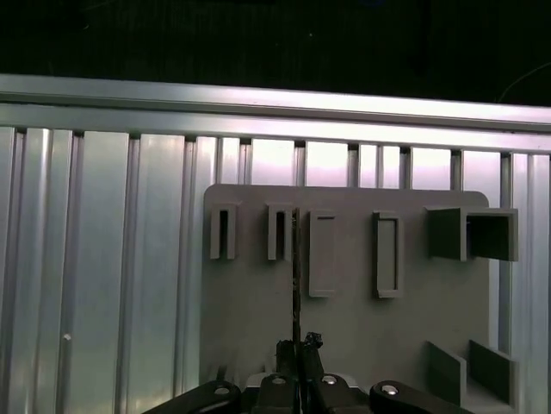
The distance from the camera to point column 393, row 122 is 9.9 inches.
The distance from point column 223, row 310 to point column 354, row 59 is 39.8 inches.
From the look of it, point column 223, row 310 is 9.2 inches from the camera.
Point column 351, row 246 sits 9.4 inches from the camera.
From the camera's viewpoint, the closer of point column 343, row 197 and point column 354, row 59 is point column 343, row 197.
